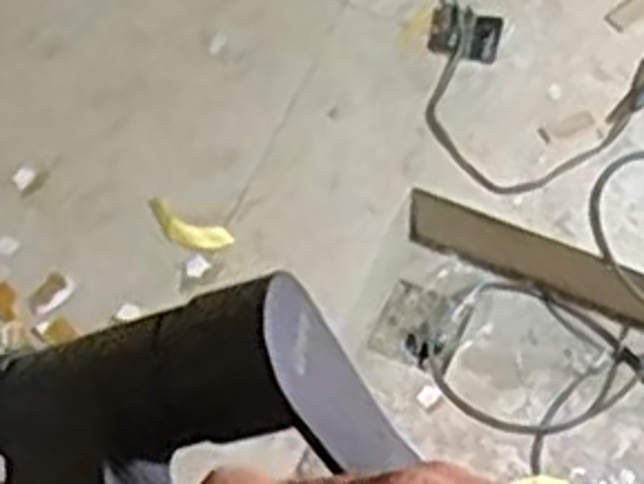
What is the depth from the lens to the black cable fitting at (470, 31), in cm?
150.6
